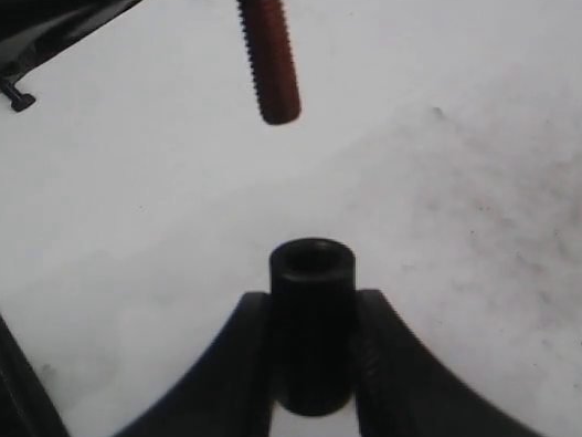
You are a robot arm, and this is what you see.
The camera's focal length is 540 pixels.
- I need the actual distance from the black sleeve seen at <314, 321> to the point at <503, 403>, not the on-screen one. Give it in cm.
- 19.0cm
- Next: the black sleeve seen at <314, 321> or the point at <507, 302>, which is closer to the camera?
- the black sleeve seen at <314, 321>
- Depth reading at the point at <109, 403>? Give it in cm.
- 32.0cm
